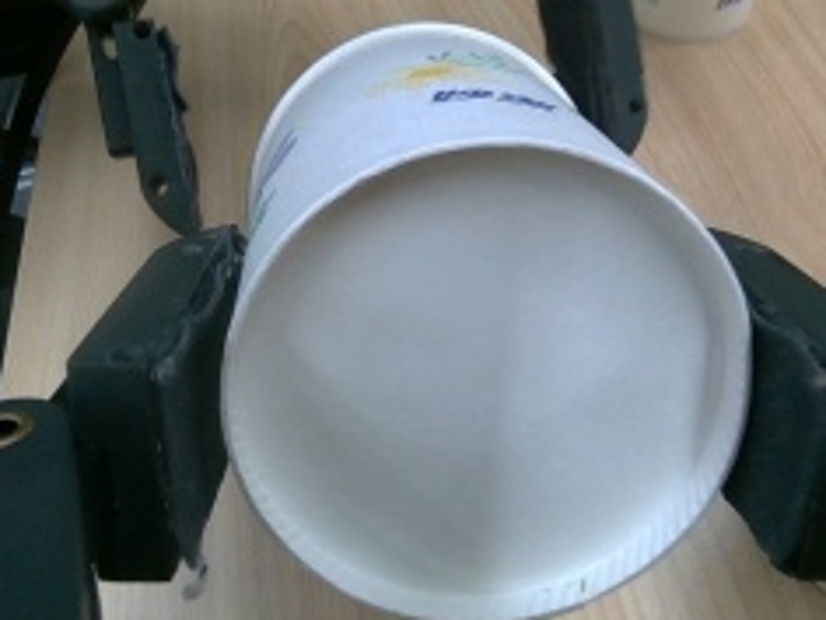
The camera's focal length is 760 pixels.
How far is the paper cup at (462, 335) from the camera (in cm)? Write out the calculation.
Actual span ≈ 4.9 cm
Opposite edges: (273, 534), (628, 162)
Apparent span = √((628 - 273)² + (534 - 162)²) = 514 px
Distance = focal length · actual span / apparent span = 760 · 4.9 / 514 = 7.2 cm
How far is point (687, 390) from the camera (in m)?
0.075
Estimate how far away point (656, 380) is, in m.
0.075
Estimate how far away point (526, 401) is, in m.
0.075
